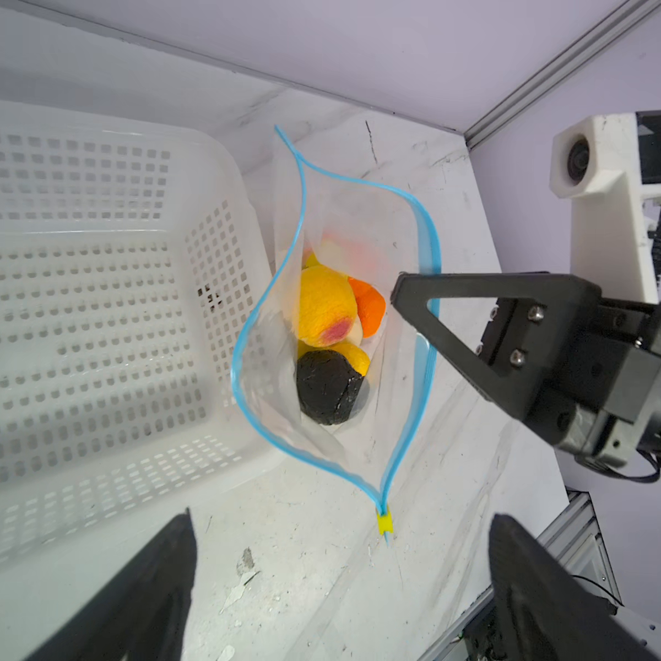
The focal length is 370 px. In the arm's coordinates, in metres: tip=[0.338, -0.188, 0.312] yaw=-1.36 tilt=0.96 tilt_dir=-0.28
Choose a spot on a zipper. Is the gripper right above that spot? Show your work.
Zipper: pixel (432, 245)
Spot straight below the gripper: (178, 495)
Offset right in the picture ≈ 0.067 m
Offset up in the picture ≈ 0.113 m
Picture right, in the arm's axes = (cos(yaw), sin(yaw)) = (cos(-1.36), sin(-1.36)) = (0.209, -0.978)
Picture up, in the arm's axes = (-sin(yaw), cos(yaw)) = (0.978, 0.209)
Move = offset right × picture right + offset up × picture up = 0.067 × (0.209, -0.978) + 0.113 × (0.978, 0.209) = (0.125, -0.042) m
New position = tip + move = (0.338, -0.188) + (0.125, -0.042) = (0.463, -0.230) m
Distance to move = √(0.125² + (-0.042)²) = 0.132 m
Lined up (within 0.02 m)? 0.132 ≥ 0.02, so no
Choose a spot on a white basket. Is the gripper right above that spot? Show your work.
White basket: pixel (0, 287)
Spot straight below the gripper: (178, 495)
Offset right in the picture ≈ -0.135 m
Offset up in the picture ≈ 0.143 m
Picture right, in the arm's axes = (cos(yaw), sin(yaw)) = (cos(-1.36), sin(-1.36)) = (0.209, -0.978)
Picture up, in the arm's axes = (-sin(yaw), cos(yaw)) = (0.978, 0.209)
Move = offset right × picture right + offset up × picture up = -0.135 × (0.209, -0.978) + 0.143 × (0.978, 0.209) = (0.112, 0.162) m
New position = tip + move = (0.338, -0.188) + (0.112, 0.162) = (0.450, -0.026) m
Distance to move = √(0.112² + 0.162²) = 0.197 m
Lined up (within 0.02 m)? 0.197 ≥ 0.02, so no
